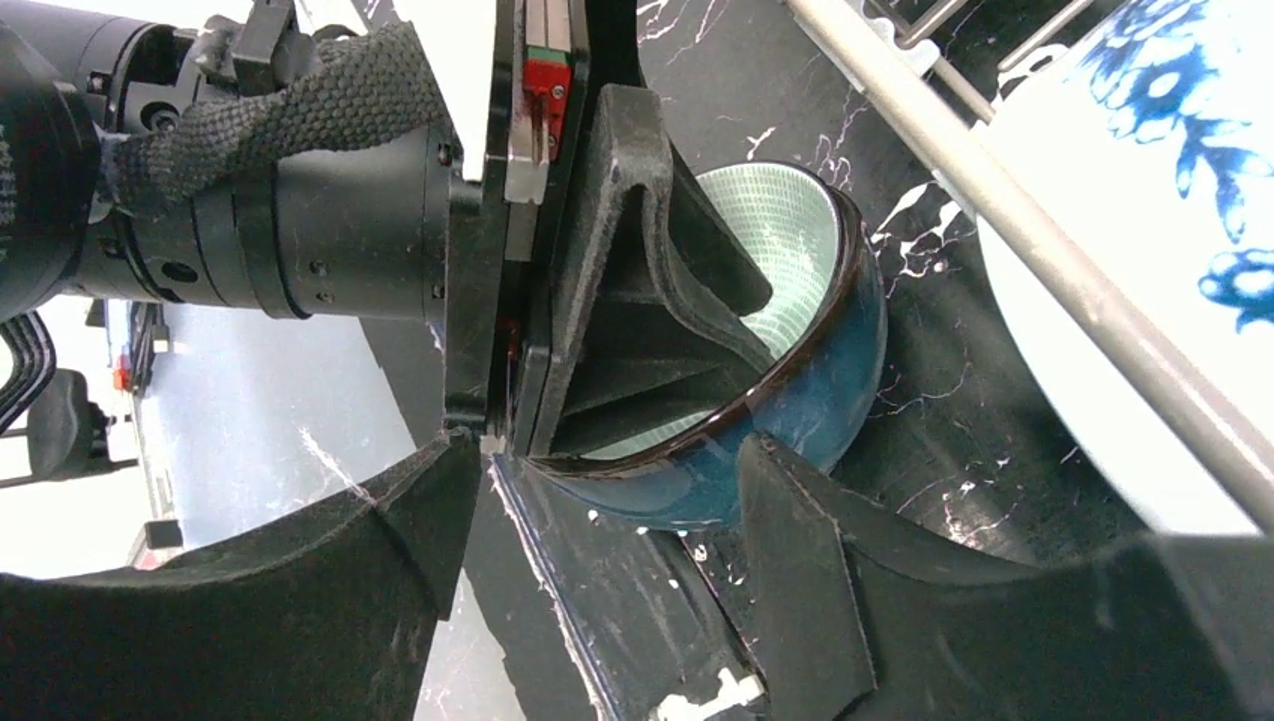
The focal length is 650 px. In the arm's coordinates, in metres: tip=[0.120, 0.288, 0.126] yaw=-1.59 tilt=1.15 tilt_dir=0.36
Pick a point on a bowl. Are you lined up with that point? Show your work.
Bowl: pixel (661, 481)
Spot straight below the gripper: (818, 447)
Offset right in the picture ≈ -0.006 m
Offset up in the picture ≈ -0.009 m
Picture right, in the arm's axes = (cos(yaw), sin(yaw)) = (cos(-1.59), sin(-1.59)) = (-0.019, -1.000)
Picture up, in the arm's axes = (-sin(yaw), cos(yaw)) = (1.000, -0.019)
Move = offset right · picture right + offset up · picture up = -0.006 · (-0.019, -1.000) + (-0.009) · (1.000, -0.019) = (-0.009, 0.006) m
New position = tip + move = (0.120, 0.288) + (-0.009, 0.006) = (0.111, 0.294) m
Length of the move = √((-0.009)² + 0.006²) = 0.011 m
Lined up (within 0.02 m)? 0.011 < 0.02, so yes
